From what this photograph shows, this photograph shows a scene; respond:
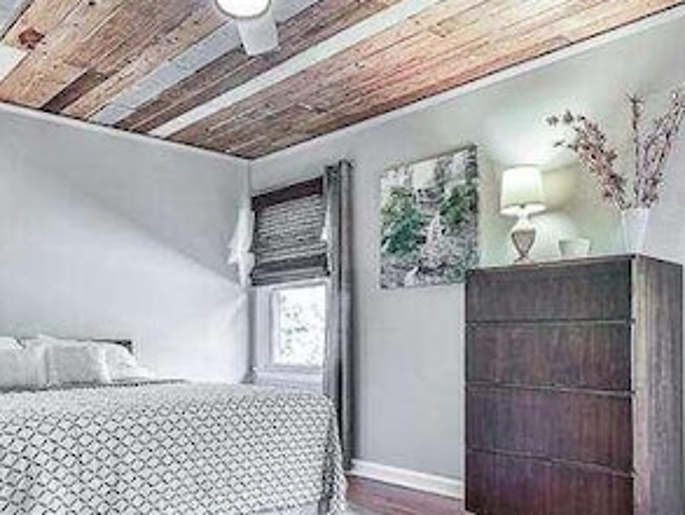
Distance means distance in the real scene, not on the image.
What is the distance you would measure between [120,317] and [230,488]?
222 centimetres

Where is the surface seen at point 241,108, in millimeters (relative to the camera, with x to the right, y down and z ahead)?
(-705, -993, 4543)

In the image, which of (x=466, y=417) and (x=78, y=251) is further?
(x=78, y=251)

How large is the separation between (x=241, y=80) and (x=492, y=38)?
4.63 feet

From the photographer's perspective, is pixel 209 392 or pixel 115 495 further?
pixel 209 392

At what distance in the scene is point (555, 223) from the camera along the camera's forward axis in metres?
4.01

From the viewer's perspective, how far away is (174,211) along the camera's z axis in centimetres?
519

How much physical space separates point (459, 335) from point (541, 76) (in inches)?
62.0

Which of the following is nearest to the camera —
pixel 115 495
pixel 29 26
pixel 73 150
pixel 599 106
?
pixel 115 495

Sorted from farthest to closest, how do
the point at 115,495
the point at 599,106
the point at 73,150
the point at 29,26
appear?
the point at 73,150
the point at 599,106
the point at 29,26
the point at 115,495

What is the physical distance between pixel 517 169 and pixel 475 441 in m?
1.48

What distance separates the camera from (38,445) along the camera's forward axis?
86.9 inches

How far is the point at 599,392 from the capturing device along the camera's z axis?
3.24 m

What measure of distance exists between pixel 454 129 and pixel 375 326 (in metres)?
1.42

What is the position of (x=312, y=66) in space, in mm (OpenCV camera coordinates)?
(-204, -1078, 3917)

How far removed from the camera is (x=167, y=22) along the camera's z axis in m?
3.25

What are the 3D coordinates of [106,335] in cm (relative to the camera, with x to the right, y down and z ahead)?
(-172, 57, 465)

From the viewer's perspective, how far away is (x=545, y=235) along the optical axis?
4.03 m

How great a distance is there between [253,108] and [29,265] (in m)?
1.84

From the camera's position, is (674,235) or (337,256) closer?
(674,235)

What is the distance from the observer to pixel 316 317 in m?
5.40

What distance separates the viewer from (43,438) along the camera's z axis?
2230 millimetres

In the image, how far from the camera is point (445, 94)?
453cm
